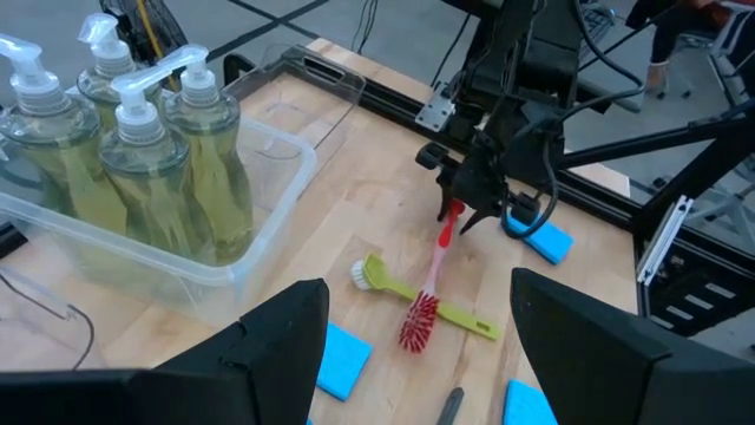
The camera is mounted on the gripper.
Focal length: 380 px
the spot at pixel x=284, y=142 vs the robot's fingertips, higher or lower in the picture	higher
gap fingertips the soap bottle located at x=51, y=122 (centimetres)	32
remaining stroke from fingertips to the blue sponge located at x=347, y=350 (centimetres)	24
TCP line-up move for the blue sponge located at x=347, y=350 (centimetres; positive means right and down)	-5, 22
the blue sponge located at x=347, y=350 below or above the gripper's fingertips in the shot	below
